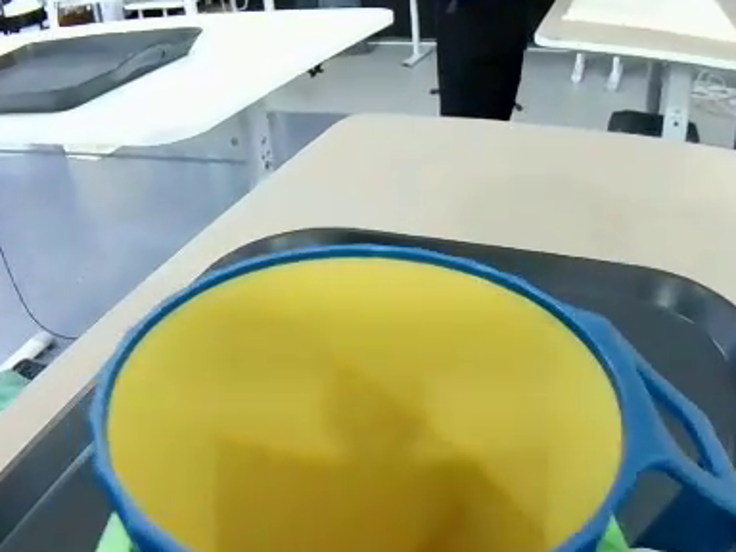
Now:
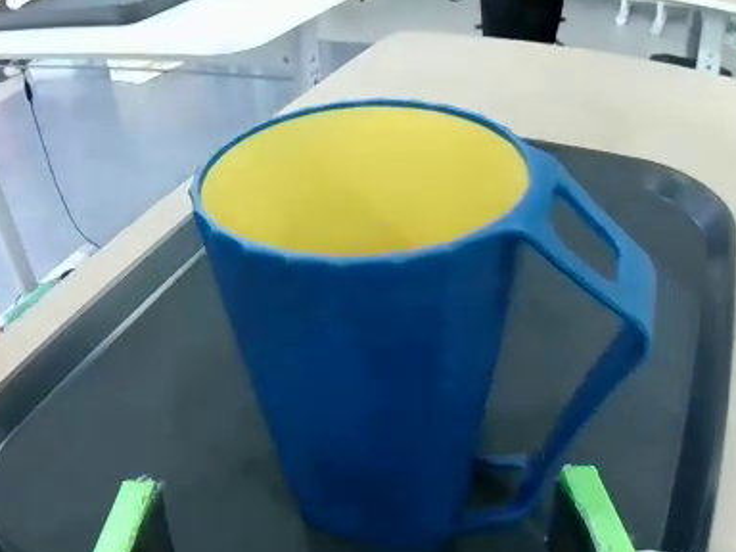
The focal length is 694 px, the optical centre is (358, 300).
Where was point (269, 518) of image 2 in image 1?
out of view
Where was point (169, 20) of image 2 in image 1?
[108, 104]
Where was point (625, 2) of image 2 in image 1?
[580, 58]
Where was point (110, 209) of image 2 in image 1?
[65, 294]
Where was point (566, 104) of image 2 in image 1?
[546, 195]
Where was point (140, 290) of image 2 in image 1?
[53, 465]
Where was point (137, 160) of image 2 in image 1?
[92, 240]
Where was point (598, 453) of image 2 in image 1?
out of view
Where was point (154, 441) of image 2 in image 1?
out of view
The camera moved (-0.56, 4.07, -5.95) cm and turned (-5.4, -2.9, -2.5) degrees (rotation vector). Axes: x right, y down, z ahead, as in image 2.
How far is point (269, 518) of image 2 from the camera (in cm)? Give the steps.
Same point in image 1: out of view, so can't triangulate
Estimated depth ≈ 22.2 cm
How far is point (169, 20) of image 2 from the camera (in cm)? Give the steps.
Same point in image 1: (108, 104)
Lens distortion: too large to triangulate
Estimated depth ≈ 76.6 cm
